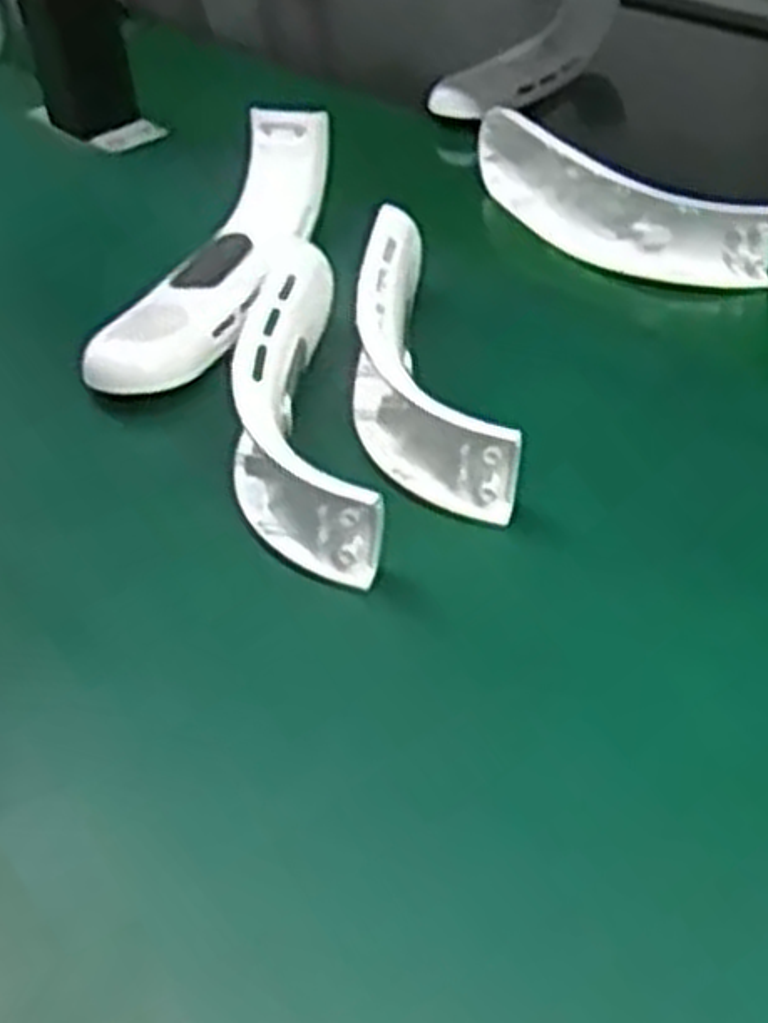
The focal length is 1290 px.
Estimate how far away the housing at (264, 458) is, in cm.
52.1
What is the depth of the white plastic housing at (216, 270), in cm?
63.2
